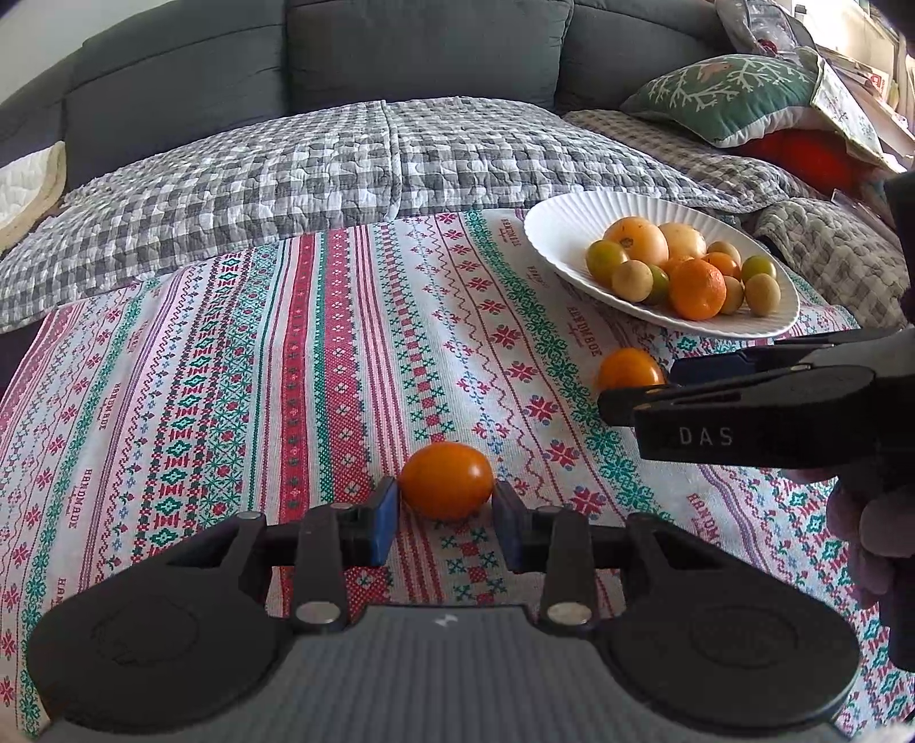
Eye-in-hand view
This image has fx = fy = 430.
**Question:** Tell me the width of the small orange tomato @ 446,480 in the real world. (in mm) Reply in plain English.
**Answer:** About 31 mm, judging by the image.

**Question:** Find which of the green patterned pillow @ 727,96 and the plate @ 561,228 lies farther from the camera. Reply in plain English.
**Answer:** The more distant is the green patterned pillow.

